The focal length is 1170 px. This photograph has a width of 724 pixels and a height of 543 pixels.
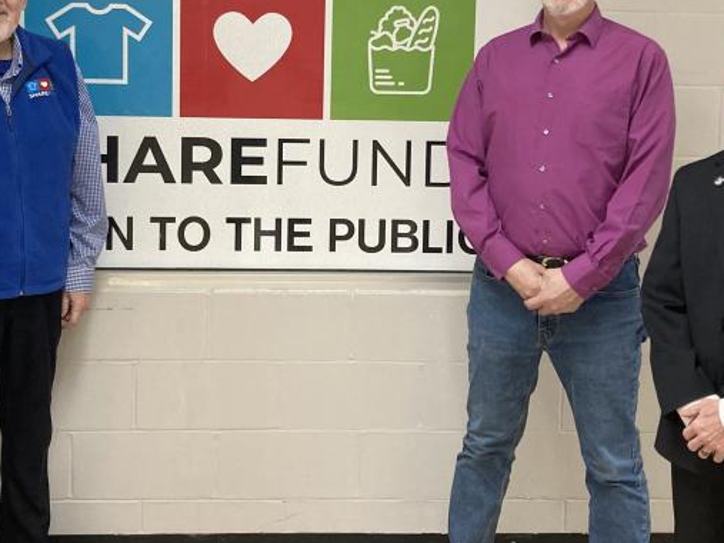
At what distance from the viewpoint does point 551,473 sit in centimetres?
348

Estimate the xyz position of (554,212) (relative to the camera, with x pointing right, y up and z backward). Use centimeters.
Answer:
(43, 13, -272)

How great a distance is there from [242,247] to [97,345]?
492mm

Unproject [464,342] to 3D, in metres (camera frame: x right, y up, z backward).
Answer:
(0.29, -0.20, -3.39)

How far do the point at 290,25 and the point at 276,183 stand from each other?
0.44 m

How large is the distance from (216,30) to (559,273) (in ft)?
3.92

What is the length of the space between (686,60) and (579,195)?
860mm

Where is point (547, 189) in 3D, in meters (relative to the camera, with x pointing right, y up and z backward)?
(0.42, 0.19, -2.72)

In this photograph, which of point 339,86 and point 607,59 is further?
point 339,86

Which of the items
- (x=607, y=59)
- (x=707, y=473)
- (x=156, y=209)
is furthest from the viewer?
(x=156, y=209)

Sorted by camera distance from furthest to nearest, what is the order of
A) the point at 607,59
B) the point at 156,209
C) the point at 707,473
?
the point at 156,209 → the point at 607,59 → the point at 707,473

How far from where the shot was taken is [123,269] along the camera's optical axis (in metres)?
3.26

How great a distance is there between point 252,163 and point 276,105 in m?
0.18

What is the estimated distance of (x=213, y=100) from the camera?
3.23 meters

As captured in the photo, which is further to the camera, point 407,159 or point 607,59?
point 407,159

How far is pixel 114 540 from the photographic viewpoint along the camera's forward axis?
334 cm

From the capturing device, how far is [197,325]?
3.28m

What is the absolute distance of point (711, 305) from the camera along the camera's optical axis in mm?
2203

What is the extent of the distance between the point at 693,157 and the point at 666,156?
2.38 ft

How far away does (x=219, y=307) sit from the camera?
3.29 meters

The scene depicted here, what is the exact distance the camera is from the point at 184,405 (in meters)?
3.32

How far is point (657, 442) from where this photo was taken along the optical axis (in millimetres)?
2293

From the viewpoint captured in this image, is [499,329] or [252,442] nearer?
[499,329]
